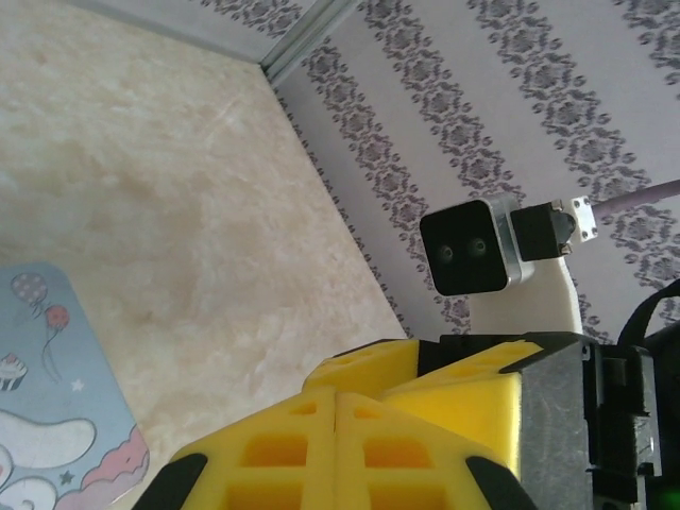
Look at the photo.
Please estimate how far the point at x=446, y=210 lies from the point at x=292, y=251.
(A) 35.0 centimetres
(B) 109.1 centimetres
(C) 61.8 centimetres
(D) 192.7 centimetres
(A)
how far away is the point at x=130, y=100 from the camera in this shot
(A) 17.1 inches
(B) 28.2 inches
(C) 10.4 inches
(A)
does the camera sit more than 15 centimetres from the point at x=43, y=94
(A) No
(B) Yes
(B)
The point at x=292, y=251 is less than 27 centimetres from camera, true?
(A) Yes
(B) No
(B)
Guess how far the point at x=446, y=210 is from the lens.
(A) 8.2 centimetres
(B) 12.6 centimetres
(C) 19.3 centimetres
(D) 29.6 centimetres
(C)
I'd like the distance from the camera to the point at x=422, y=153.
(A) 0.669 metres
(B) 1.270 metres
(A)
